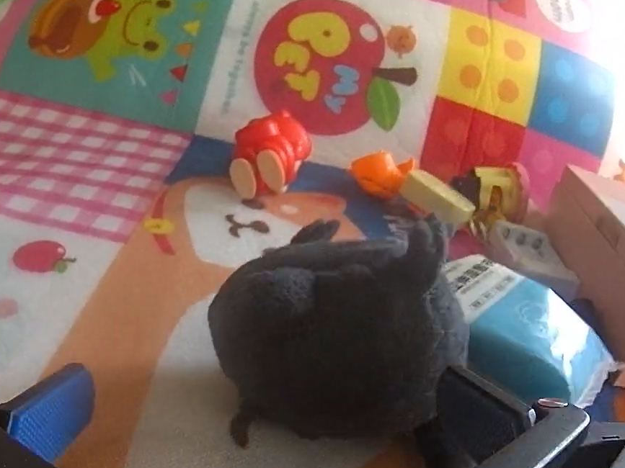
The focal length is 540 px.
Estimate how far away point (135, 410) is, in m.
0.18
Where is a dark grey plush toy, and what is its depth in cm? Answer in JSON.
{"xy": [337, 332], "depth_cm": 16.5}
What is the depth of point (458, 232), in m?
0.37
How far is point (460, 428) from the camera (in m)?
0.12
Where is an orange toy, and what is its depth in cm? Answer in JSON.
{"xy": [375, 174], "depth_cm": 39.1}
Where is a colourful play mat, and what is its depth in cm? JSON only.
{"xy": [9, 166], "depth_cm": 34.8}
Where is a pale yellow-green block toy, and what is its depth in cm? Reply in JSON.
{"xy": [438, 195], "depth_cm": 36.5}
